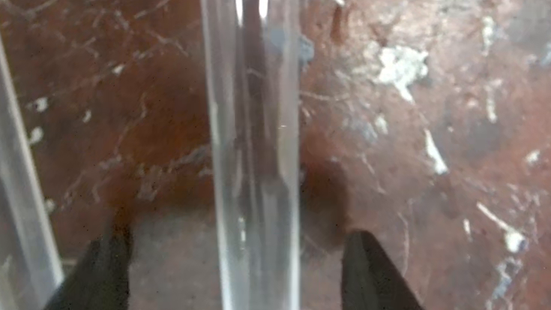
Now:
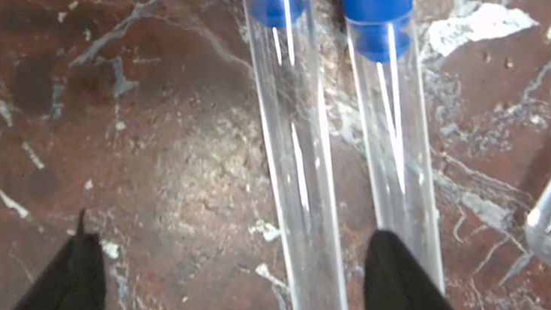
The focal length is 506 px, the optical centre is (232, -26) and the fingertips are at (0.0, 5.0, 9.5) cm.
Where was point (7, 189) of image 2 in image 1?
[438, 133]
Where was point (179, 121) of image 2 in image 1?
out of view
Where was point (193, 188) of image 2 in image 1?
out of view
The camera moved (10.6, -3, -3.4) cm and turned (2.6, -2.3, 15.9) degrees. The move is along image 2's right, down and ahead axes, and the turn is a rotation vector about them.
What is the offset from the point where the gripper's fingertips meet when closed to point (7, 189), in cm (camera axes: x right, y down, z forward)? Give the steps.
Match in image 1: (438, 133)
Lens distortion: small
With the camera's turn undone = (438, 133) rotated by (-2.6, 2.3, -15.9) degrees = (505, 94)
Parallax in x = 505 - 7 = 498 px
Pixels from centre = 505 - 232 = 273 px
Depth = (focal length * move right - pixels from centre * move ahead) / parallax = (506 * 10.6 - 273 * (-3.4)) / 498 = (5363.6 - (-928.2)) / 498 = 6291.8 / 498 = 12.6 cm
Right of the camera: about -5.6 cm
Down from the camera: about 5.0 cm
Offset = (right, down, depth) - fingertips = (-5.6, 5.0, 12.6) - (0.0, 5.0, 9.5) = (-5.6, 0.0, 3.1) cm
Would the fingertips close on that exact spot? no
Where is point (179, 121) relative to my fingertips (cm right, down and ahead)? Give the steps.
Match in image 1: out of view, so can't triangulate
Depth by eye: about 12.6 cm
Right of the camera: about -1.3 cm
Down from the camera: about 3.4 cm
Offset = (right, down, depth) - fingertips = (-1.3, 3.4, 12.6) - (0.0, 5.0, 9.5) = (-1.3, -1.6, 3.1) cm
Would the fingertips close on that exact spot? no
